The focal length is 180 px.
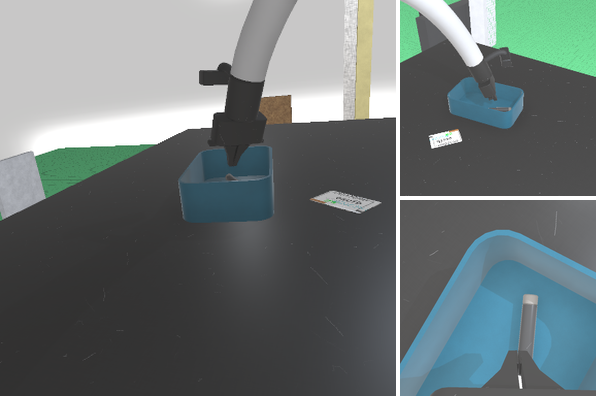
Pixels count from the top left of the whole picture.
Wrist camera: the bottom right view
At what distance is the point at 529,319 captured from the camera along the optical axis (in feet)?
0.519

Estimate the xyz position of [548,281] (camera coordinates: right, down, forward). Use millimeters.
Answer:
(49, -16, 173)

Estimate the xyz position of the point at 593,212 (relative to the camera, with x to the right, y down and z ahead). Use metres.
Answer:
(0.096, -0.086, 0.175)

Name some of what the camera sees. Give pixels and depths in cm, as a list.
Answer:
- bin (490, 320): 17.7 cm
- marker (528, 326): 15.8 cm

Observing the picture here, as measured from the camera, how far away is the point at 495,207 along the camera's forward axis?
19.0 centimetres

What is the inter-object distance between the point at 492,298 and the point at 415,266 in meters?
0.092

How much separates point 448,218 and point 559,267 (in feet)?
0.444

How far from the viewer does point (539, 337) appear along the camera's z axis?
6.66 inches

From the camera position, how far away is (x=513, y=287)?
177 mm

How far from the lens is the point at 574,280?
136mm

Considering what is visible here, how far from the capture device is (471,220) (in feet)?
0.631

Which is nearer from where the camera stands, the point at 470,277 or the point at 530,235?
the point at 470,277

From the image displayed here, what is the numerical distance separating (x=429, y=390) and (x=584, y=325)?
162 millimetres

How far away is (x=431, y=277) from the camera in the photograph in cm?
19.3

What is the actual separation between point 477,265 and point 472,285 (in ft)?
0.073

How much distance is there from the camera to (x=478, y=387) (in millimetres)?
173
